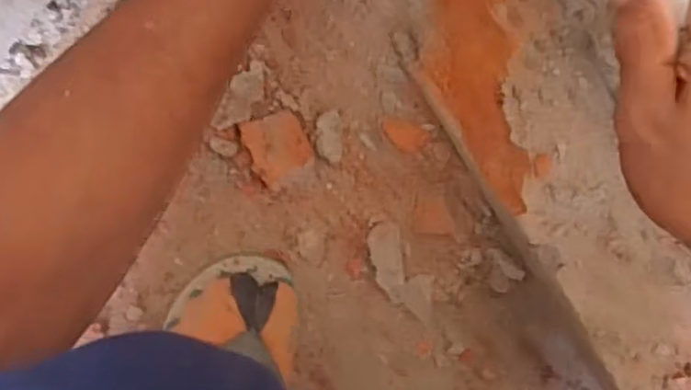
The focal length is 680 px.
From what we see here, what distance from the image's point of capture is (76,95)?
0.952ft

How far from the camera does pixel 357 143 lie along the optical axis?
1.799ft

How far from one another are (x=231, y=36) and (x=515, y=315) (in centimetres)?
35.5

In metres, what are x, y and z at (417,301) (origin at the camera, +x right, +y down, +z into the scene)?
(0.059, 0.087, 0.557)

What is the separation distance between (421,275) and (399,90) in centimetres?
15.2

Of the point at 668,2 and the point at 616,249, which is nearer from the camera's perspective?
the point at 668,2

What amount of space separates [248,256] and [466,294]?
182 millimetres

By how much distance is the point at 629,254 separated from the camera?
46.1cm

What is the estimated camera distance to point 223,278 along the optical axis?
0.531 meters

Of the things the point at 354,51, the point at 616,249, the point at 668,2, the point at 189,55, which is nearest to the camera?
the point at 668,2

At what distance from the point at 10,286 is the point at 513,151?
0.327m

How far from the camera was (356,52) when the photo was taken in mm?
543

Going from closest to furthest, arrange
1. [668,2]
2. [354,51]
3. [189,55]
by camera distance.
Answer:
[668,2], [189,55], [354,51]

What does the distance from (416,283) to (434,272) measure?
0.017 m

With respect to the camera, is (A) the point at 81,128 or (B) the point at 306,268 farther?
(B) the point at 306,268

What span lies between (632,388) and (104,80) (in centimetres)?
39.6

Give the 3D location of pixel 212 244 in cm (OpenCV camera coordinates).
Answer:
(-10.8, 4.0, 55.1)

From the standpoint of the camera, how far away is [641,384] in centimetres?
47.0

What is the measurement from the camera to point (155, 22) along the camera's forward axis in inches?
12.08

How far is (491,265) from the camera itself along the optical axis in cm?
55.4

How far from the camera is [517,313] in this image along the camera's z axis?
559 millimetres

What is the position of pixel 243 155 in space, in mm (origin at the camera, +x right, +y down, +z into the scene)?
(-82, -31, 541)

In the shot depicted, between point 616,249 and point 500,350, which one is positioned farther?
point 500,350
